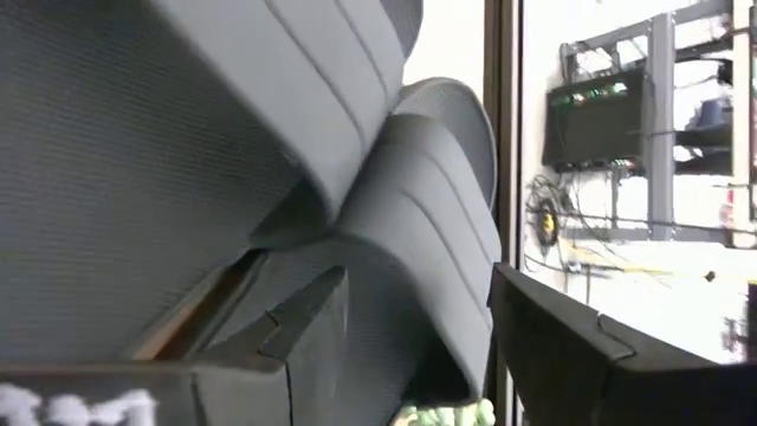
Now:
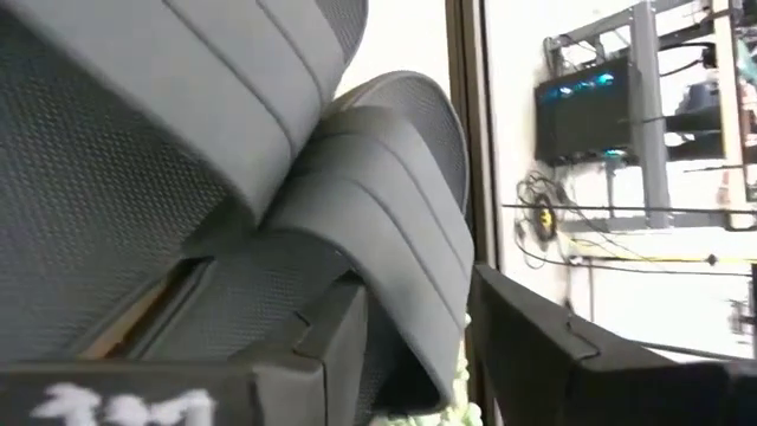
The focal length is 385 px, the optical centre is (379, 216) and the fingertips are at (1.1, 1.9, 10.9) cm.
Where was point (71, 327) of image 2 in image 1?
[135, 326]
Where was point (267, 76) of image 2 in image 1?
[347, 79]
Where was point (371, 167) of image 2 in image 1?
[417, 176]
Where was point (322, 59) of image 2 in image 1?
[388, 65]
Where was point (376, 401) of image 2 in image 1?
[405, 393]
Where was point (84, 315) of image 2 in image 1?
[147, 313]
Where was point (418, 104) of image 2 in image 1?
[455, 112]
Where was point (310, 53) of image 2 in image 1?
[379, 59]
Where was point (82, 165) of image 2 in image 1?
[177, 158]
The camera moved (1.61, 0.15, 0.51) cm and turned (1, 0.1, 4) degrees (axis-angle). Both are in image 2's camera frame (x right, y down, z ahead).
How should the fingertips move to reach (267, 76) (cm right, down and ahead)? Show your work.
In image 1: (347, 79)
Lens distortion: small
Corrected for the turn = (347, 79) rotated by (-1, -0.1, -4) degrees = (337, 89)
Disparity in x = 337 − 267 = 70 px
Pixels from centre = 337 − 379 = -42 px
Depth = (focal length × move right − pixels from centre × move ahead) / disparity = (385 × 1.61 − (-42) × 0.51) / 70 = (619.85 − (-21.42)) / 70 = 641.27 / 70 = 9.2 cm
Right of the camera = (x − centre x) × depth / focal length = (267 − 379) × 9.2 / 385 = -2.7 cm
Down from the camera = (y − centre y) × depth / focal length = (76 − 216) × 9.2 / 385 = -3.3 cm
Offset = (right, down, depth) − fingertips = (-2.7, -3.3, 9.2) − (1.1, 1.9, 10.9) = (-3.8, -5.2, -1.7) cm
If I closed now, would that point be between the fingertips? no
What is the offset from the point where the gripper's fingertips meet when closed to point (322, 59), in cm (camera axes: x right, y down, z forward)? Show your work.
In image 1: (388, 65)
Lens distortion: small
Corrected for the turn = (388, 65) rotated by (-1, -0.1, -4) degrees = (377, 72)
Disparity in x = 377 − 322 = 55 px
Pixels from centre = 377 − 379 = -2 px
Depth = (focal length × move right − pixels from centre × move ahead) / disparity = (385 × 1.61 − (-2) × 0.51) / 55 = (619.85 − (-1.02)) / 55 = 620.87 / 55 = 11.3 cm
Right of the camera = (x − centre x) × depth / focal length = (322 − 379) × 11.3 / 385 = -1.7 cm
Down from the camera = (y − centre y) × depth / focal length = (59 − 216) × 11.3 / 385 = -4.6 cm
Offset = (right, down, depth) − fingertips = (-1.7, -4.6, 11.3) − (1.1, 1.9, 10.9) = (-2.8, -6.5, 0.4) cm
If I closed now, would that point be between the fingertips? no
